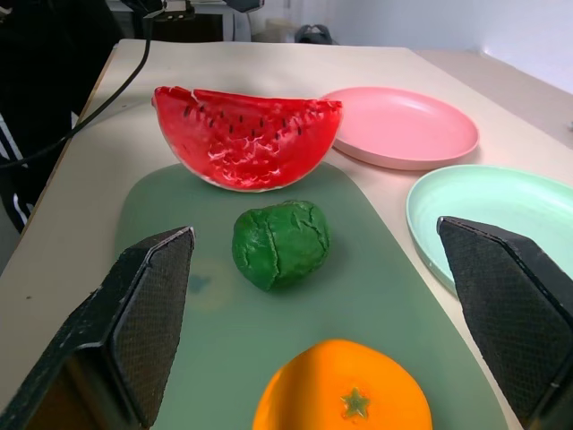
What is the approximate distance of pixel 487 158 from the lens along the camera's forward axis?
1.379 feet

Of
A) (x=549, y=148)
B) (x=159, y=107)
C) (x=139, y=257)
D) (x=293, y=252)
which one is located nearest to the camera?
(x=139, y=257)

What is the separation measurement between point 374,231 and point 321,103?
0.119m

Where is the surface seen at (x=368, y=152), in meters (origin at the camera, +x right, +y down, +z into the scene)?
(0.090, -0.063, 0.364)

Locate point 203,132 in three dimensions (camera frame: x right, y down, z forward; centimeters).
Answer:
(-6.6, -6.9, 29.8)

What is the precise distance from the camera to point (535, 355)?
6.4 centimetres

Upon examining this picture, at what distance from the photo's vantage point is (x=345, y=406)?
0.446 feet

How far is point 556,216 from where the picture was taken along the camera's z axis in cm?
31.6

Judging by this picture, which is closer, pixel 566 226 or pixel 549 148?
pixel 566 226

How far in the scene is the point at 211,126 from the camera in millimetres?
298

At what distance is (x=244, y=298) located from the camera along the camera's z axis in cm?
23.3

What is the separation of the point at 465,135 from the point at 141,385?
45.4 centimetres

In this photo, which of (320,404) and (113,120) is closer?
(320,404)

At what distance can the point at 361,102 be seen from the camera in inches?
19.53

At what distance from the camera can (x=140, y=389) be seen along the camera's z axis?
0.212 feet

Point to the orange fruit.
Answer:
(345, 394)

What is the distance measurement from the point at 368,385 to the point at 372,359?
0.013 m

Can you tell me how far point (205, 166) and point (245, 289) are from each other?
0.398ft
